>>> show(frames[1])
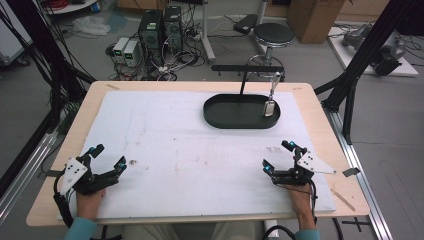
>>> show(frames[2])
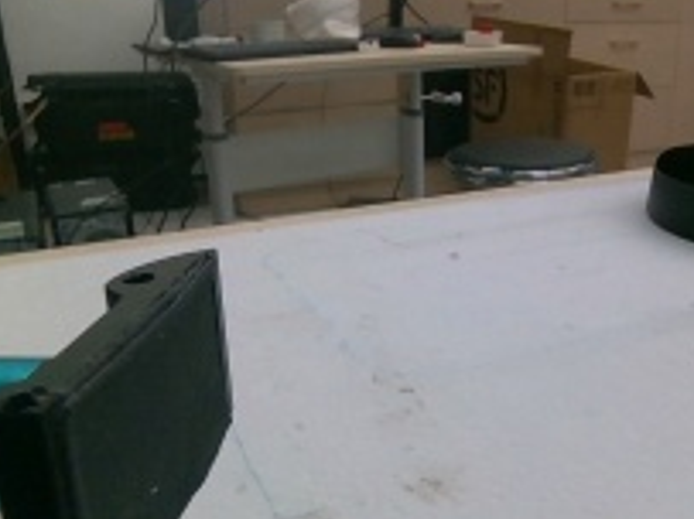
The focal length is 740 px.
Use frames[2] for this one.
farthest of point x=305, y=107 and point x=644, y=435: point x=305, y=107
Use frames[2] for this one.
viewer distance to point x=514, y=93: 2.31 m
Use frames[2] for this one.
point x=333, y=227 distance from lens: 0.51 m
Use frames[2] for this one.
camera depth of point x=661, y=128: 2.78 m
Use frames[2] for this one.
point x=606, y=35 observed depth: 2.60 m
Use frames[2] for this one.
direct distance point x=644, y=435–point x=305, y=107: 1.91 m
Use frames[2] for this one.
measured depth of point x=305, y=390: 0.29 m
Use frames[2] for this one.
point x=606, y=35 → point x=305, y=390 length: 2.65 m
